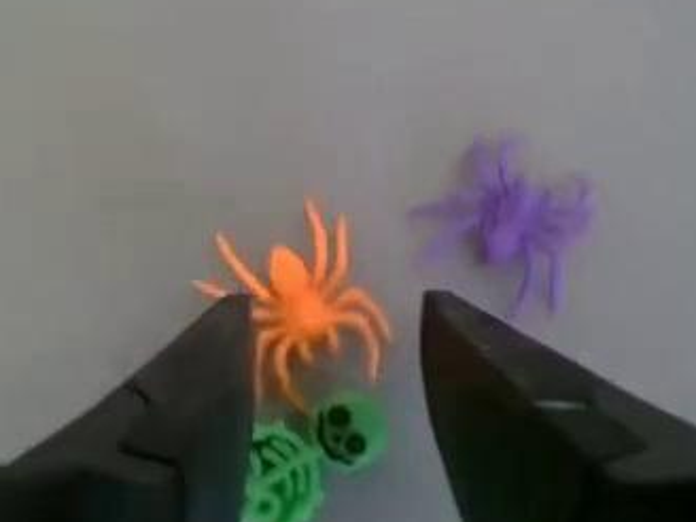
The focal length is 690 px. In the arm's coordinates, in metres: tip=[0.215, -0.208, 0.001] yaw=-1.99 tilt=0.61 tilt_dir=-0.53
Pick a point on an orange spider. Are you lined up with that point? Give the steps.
Orange spider: at (300, 312)
Spot straight below the gripper: (324, 342)
Error right in the image ≈ -0.005 m
Error up in the image ≈ 0.006 m
Image right, in the arm's axes = (cos(yaw), sin(yaw)) = (cos(-1.99), sin(-1.99)) = (-0.407, -0.913)
Image up, in the arm's axes = (-sin(yaw), cos(yaw)) = (0.913, -0.407)
Move = error right * image right + error up * image up = -0.005 * (-0.407, -0.913) + 0.006 * (0.913, -0.407) = (0.008, 0.002) m
New position = tip + move = (0.215, -0.208) + (0.008, 0.002) = (0.223, -0.206) m
Length of the move = sqrt(0.008^2 + 0.002^2) = 0.008 m
Lined up (within 0.02 m)? 0.008 < 0.02, so yes
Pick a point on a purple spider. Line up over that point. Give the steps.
Purple spider: at (508, 211)
Spot straight below the gripper: (324, 342)
Error right in the image ≈ 0.035 m
Error up in the image ≈ 0.024 m
Image right, in the arm's axes = (cos(yaw), sin(yaw)) = (cos(-1.99), sin(-1.99)) = (-0.407, -0.913)
Image up, in the arm's axes = (-sin(yaw), cos(yaw)) = (0.913, -0.407)
Move = error right * image right + error up * image up = 0.035 * (-0.407, -0.913) + 0.024 * (0.913, -0.407) = (0.008, -0.042) m
New position = tip + move = (0.215, -0.208) + (0.008, -0.042) = (0.223, -0.250) m
Length of the move = sqrt(0.008^2 + (-0.042)^2) = 0.043 m
Lined up to begin with (within 0.02 m)? 0.043 >= 0.02, so no
